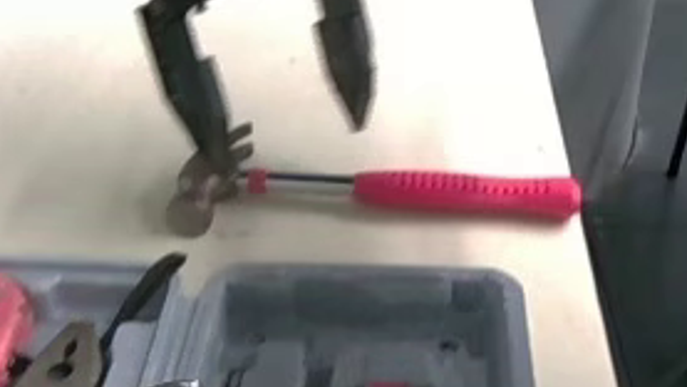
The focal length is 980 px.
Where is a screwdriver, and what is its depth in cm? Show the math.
Position in the image: (539, 199)
Endpoints: (246, 181), (580, 202)
Size in the image = √((580 - 246)² + (202 - 181)²) = 335 px
Real size ≈ 14.5 cm
Distance from the camera = focal length · real size / size in the image = 980 · 14.5 / 335 = 42.4 cm
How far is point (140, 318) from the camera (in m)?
0.345
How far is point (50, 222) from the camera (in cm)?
40.2
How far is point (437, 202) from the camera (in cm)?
42.1
